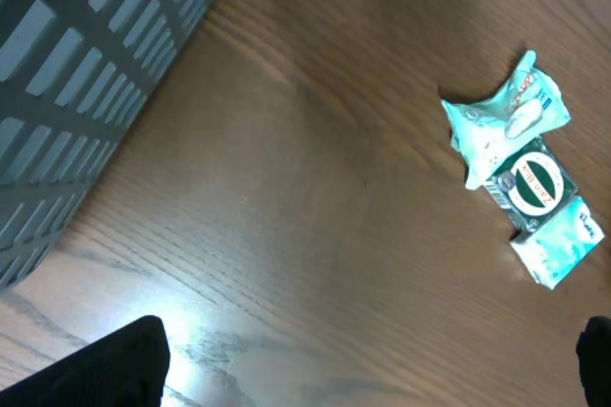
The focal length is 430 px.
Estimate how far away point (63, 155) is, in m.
0.225
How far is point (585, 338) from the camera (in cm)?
8.9
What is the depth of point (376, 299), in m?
0.366
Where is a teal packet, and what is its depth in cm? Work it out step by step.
Pixel: (496, 124)
Endpoints: (455, 147), (558, 86)
Size in the image = sqrt((558 - 455)^2 + (147 - 86)^2) = 120 px
Real size ≈ 10.7 cm
Distance from the camera = focal length * real size / size in the image = 430 * 10.7 / 120 = 38.3 cm
